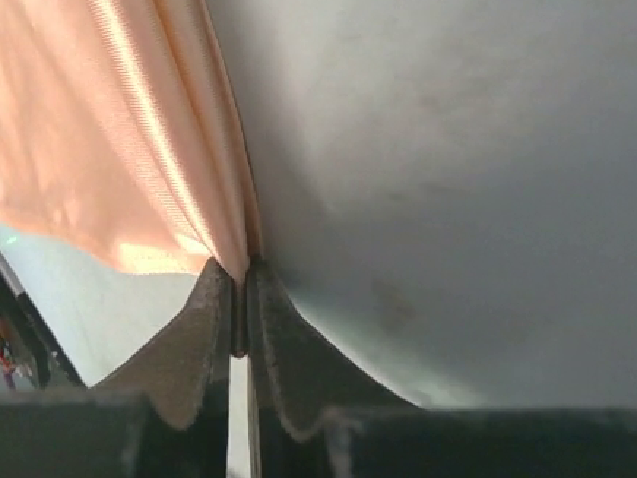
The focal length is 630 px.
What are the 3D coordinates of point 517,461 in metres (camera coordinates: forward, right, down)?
(0.033, 0.010, 0.011)

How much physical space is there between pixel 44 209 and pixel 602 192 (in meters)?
0.218

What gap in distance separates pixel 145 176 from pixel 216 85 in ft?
0.138

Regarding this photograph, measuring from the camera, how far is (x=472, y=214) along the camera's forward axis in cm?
9.8

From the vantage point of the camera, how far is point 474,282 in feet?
0.342

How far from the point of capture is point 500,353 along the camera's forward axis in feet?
0.350

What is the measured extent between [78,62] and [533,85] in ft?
0.415

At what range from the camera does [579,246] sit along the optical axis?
0.087 meters

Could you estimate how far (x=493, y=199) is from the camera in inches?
3.70

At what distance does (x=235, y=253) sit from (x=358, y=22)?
58mm

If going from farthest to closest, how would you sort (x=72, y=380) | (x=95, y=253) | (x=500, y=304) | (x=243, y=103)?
(x=72, y=380)
(x=95, y=253)
(x=243, y=103)
(x=500, y=304)

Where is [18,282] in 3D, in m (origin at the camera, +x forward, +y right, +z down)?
(0.403, -0.201, 0.030)

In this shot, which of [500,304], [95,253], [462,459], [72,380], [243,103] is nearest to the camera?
[462,459]

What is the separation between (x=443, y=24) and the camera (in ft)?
0.284

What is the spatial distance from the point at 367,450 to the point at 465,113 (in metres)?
0.067

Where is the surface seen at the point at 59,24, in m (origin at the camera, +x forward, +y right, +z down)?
(0.163, -0.071, -0.059)

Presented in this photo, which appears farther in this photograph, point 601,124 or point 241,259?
point 241,259

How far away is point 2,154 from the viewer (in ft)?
0.836

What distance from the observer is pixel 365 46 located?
3.87 inches

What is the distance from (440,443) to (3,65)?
0.226 m

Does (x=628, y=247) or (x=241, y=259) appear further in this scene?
(x=241, y=259)

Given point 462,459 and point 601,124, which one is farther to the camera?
point 601,124

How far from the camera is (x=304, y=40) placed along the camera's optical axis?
0.107 meters
